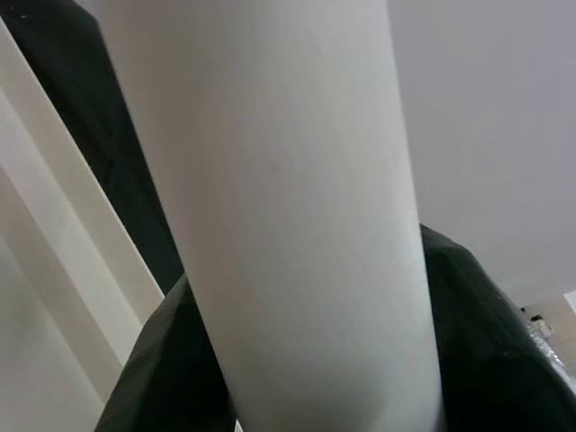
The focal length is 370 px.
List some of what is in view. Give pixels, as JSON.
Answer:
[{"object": "leg", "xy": [289, 225]}]

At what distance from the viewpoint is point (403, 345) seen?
0.180 feet

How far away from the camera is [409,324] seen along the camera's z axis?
0.06 m

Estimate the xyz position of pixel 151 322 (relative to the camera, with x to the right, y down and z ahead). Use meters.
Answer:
(-0.025, 0.019, 0.066)

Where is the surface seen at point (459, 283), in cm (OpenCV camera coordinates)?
(2.8, 1.2, 6.1)

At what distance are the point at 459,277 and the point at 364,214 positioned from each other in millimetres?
23

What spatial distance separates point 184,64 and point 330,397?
56mm

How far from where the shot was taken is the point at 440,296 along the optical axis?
0.198 feet

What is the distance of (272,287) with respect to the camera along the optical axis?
5.2 cm

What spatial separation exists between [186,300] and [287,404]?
0.02 m

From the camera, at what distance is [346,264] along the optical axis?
0.171ft

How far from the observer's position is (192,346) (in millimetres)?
56

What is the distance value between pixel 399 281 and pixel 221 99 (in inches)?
1.52

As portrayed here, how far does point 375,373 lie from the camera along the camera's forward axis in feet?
0.18

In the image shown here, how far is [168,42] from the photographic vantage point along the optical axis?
0.06 metres
